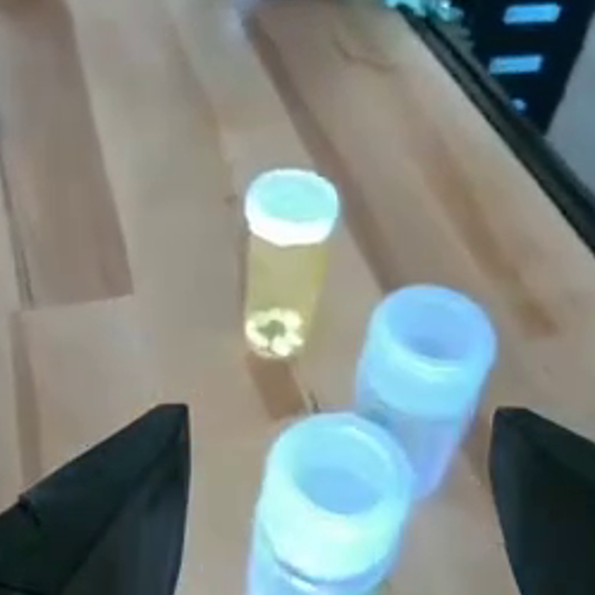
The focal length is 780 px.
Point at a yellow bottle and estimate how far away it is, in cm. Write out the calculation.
Pixel: (292, 197)
Endpoints: (249, 264), (326, 264)
Span in pixels = 326 - 249 = 77 px
Actual span ≈ 2.3 cm
Depth = focal length * actual span / span in pixels = 780 * 2.3 / 77 = 23.3 cm
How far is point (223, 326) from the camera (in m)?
0.27
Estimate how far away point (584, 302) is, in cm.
29.2
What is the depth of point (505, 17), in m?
0.59
